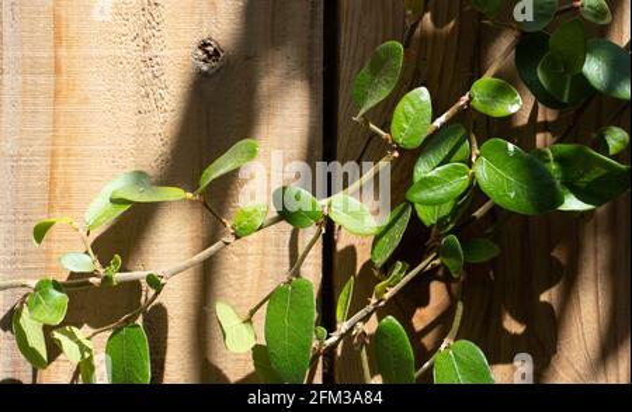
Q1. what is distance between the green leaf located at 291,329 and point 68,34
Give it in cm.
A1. 15.3 centimetres

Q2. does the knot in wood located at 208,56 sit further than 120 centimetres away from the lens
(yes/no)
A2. no

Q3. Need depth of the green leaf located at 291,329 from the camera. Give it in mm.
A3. 514 millimetres

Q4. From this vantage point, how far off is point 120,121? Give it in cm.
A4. 54.7 centimetres

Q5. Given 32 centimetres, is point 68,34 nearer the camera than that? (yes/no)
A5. no

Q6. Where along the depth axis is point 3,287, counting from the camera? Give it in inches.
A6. 20.8 inches

